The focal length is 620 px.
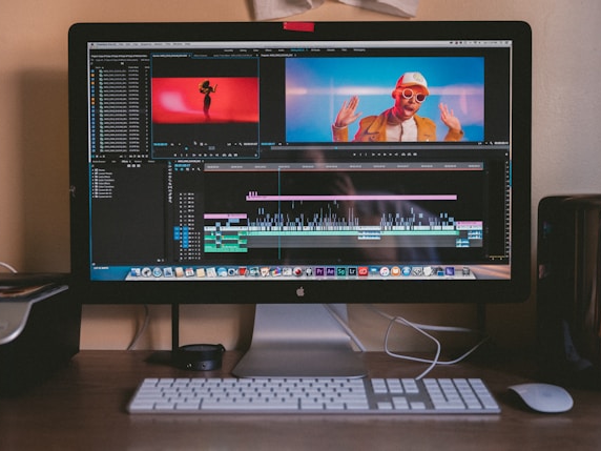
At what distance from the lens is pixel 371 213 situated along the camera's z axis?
102 centimetres

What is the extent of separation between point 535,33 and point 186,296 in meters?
0.82

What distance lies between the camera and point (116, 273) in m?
1.03

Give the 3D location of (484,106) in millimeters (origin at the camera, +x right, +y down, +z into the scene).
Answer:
(302, -195, 1018)

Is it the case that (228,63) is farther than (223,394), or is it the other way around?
(228,63)

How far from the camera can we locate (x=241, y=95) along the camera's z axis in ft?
3.37

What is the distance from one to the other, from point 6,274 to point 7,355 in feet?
0.88

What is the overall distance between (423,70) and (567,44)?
37 centimetres

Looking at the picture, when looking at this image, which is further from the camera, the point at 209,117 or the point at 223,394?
the point at 209,117

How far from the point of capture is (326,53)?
1.02 metres

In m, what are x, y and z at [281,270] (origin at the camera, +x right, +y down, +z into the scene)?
(-0.03, 0.07, 1.02)

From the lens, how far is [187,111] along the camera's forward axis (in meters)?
1.02

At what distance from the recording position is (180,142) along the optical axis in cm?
102

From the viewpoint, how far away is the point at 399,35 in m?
1.01

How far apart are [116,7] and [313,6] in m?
0.38

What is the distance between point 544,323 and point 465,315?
24 cm

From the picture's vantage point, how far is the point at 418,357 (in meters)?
1.14

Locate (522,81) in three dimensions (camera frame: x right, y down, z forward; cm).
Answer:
(36, -23, 101)

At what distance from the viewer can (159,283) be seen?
40.1 inches

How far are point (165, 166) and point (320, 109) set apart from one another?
0.27 metres
